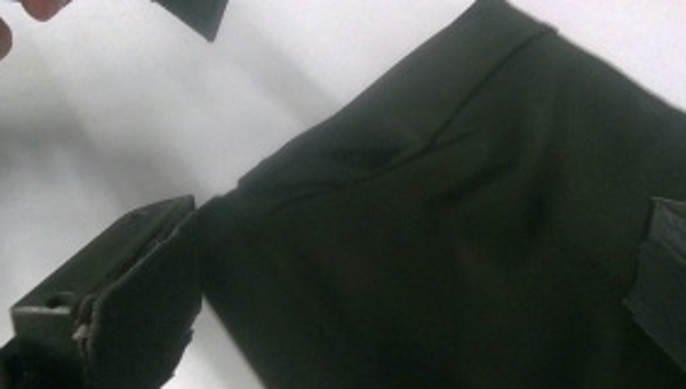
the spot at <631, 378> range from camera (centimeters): 15
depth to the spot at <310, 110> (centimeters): 27
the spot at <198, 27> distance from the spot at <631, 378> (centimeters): 17
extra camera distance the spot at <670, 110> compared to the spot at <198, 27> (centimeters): 4
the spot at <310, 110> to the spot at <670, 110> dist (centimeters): 16
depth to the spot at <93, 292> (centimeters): 6
